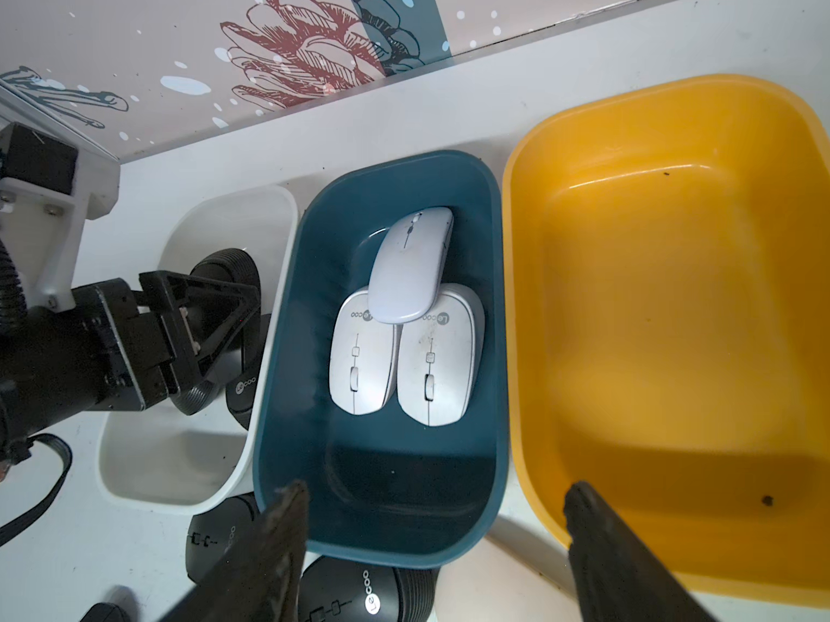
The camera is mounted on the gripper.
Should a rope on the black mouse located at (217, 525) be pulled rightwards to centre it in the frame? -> yes
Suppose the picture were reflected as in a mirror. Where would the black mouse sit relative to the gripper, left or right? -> right
